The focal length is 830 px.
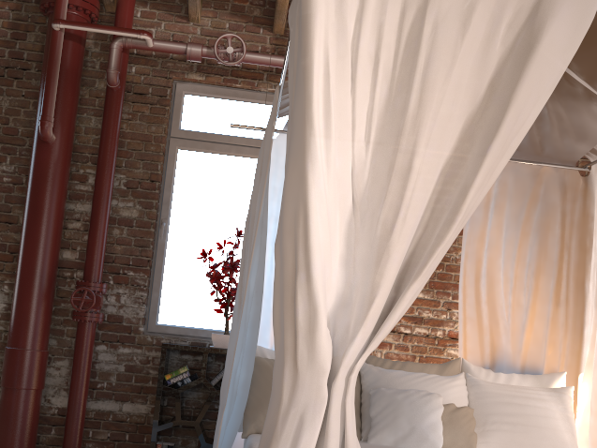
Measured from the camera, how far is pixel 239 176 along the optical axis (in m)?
5.93

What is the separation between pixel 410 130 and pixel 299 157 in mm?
319

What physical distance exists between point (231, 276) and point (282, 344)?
10.4 ft

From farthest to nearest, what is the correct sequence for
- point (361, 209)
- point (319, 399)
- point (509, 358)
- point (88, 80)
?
point (88, 80), point (509, 358), point (361, 209), point (319, 399)

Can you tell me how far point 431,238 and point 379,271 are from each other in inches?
8.3

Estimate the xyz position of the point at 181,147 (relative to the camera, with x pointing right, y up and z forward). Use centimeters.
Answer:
(-83, 53, 591)

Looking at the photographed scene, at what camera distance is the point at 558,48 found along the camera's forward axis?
239 centimetres

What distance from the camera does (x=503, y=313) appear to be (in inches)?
178

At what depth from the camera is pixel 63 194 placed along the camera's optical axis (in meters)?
5.49

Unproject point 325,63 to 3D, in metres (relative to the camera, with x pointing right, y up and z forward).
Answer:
(0.07, 0.44, 2.32)

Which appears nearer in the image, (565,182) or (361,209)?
(361,209)

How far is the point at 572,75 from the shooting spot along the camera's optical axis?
3929 mm

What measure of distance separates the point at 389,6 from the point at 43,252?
3.64 metres

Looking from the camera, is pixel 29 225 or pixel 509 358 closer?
pixel 509 358

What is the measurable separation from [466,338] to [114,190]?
2656mm

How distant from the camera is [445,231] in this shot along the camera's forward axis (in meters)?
2.28

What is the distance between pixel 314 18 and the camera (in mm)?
2304

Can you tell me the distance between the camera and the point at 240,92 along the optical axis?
19.6 feet

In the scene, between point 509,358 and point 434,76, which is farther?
point 509,358

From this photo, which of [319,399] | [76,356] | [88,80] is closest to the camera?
[319,399]

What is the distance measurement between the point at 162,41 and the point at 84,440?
271 cm

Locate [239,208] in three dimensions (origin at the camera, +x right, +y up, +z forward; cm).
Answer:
(-42, 11, 590)

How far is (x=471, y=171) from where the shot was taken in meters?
2.32
